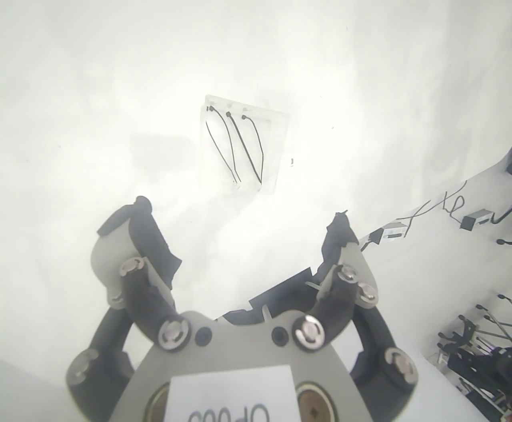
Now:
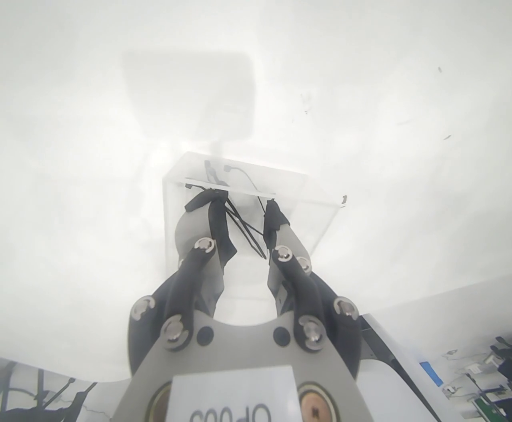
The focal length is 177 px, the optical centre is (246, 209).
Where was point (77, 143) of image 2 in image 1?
[146, 115]
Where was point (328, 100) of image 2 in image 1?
[277, 104]
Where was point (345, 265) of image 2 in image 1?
[299, 212]
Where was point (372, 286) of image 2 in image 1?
[319, 231]
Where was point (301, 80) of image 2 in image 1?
[264, 94]
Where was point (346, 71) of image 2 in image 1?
[283, 93]
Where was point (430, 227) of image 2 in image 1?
[340, 182]
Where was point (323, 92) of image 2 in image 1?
[274, 101]
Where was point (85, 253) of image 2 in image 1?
[123, 198]
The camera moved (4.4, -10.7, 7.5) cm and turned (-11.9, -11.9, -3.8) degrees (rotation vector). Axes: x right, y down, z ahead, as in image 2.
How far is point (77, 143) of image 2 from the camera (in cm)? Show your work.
Match in image 1: (146, 115)
Lens distortion: small
Corrected for the turn = (146, 115) rotated by (11.9, 11.9, 3.8) degrees = (187, 67)
Shift in x = 187 - 77 = 110 px
Pixels from centre = 187 - 246 = -59 px
Depth = (focal length * move right - pixels from centre * move ahead) / shift = (177 * 4.4 - (-59) * 7.5) / 110 = (778.8 - (-442.5)) / 110 = 1221.3 / 110 = 11.1 cm
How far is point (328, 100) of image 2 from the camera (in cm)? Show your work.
Match in image 1: (277, 104)
Lens distortion: small
Corrected for the turn = (277, 104) rotated by (11.9, 11.9, 3.8) degrees = (337, 40)
Shift in y = 40 - 100 = -60 px
Pixels from centre = 40 - 209 = -169 px
Depth = (focal length * move down - pixels from centre * move ahead) / shift = (177 * (-10.7) - (-169) * 7.5) / (-60) = (-1893.9 - (-1267.5)) / (-60) = -626.4 / (-60) = 10.4 cm
